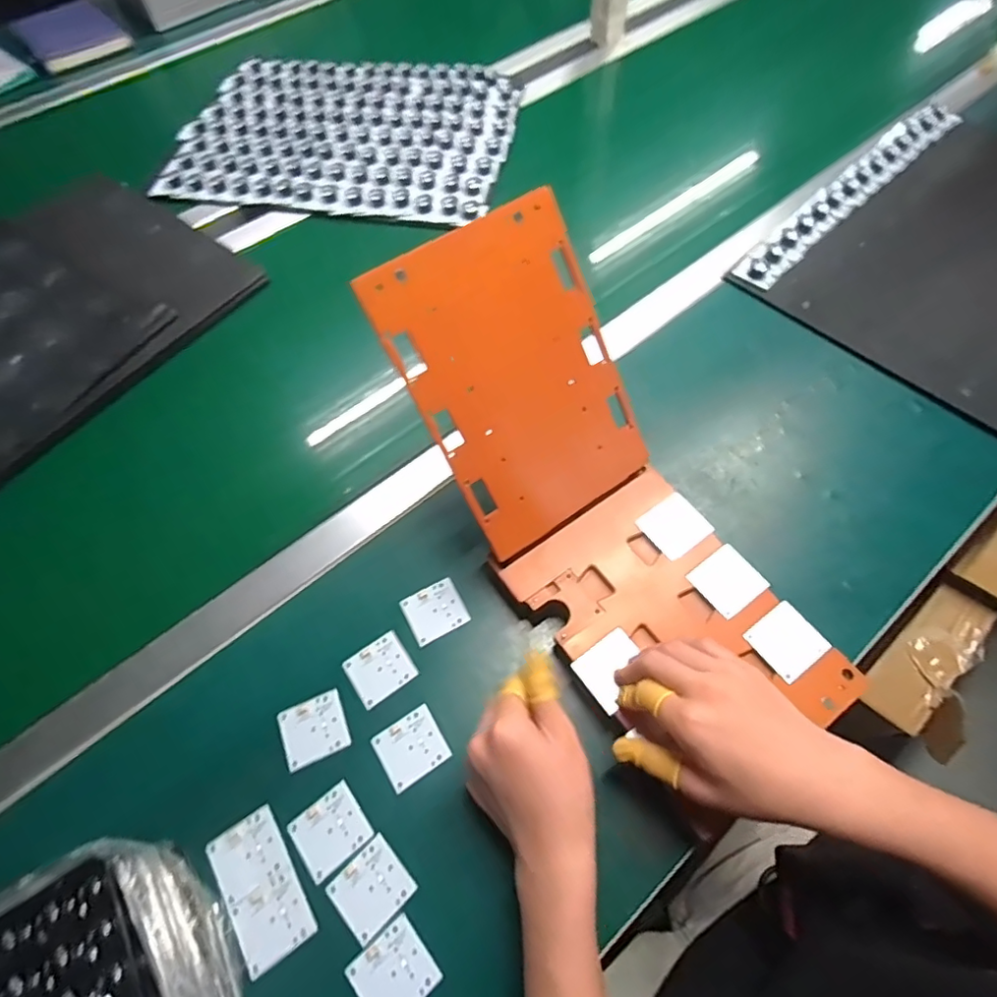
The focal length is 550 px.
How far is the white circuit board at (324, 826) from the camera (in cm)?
40.2
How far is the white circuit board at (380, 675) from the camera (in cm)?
45.6
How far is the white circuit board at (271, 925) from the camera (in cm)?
37.9
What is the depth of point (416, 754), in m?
0.426
